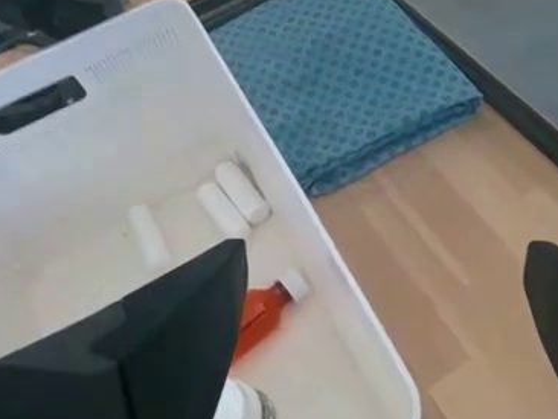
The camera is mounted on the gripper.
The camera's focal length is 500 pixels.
To aim directly at the red-brown bottle, the end effector must shift, in its own camera frame, down.
The side offset from the fingertips to the red-brown bottle works out to 78 millimetres to the left.
Counting only the direction the gripper points, the red-brown bottle is ahead of the jaw tips by 279 millimetres.
